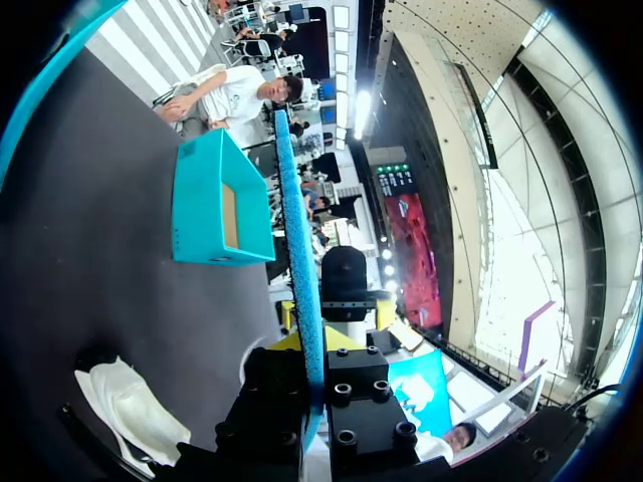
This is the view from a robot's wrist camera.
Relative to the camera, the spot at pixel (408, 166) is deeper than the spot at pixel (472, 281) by 158.8 cm.
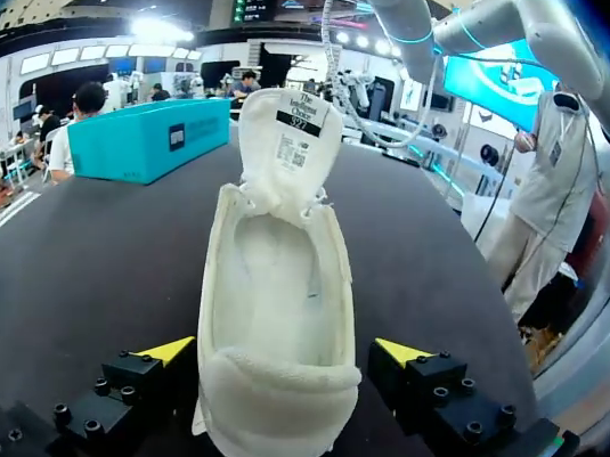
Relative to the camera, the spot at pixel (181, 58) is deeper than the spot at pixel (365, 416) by 443.5 cm.
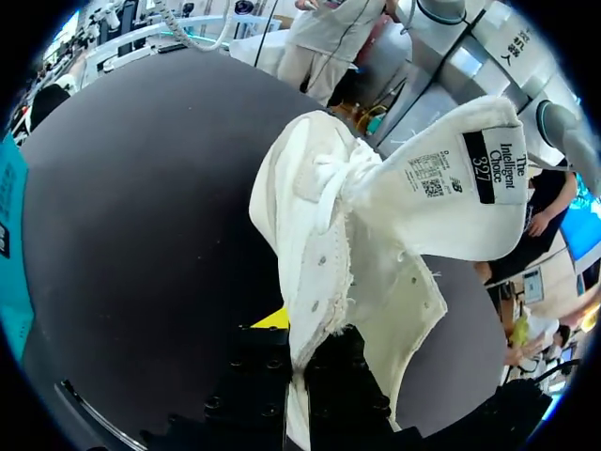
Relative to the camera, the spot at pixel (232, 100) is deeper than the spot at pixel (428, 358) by 9.1 cm.
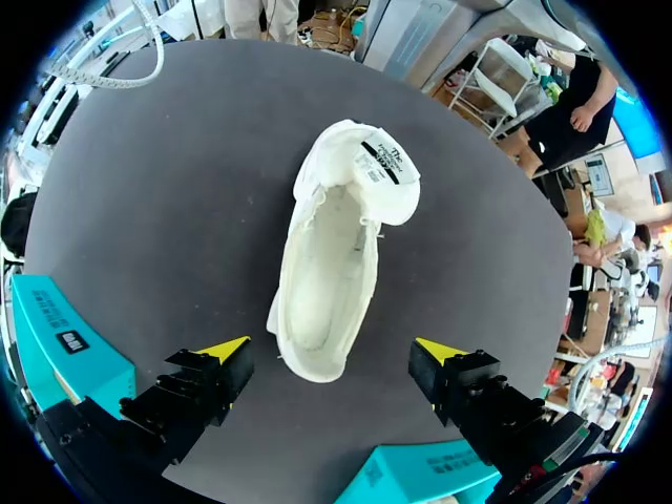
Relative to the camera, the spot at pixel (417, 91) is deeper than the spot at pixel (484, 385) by 27.4 cm.
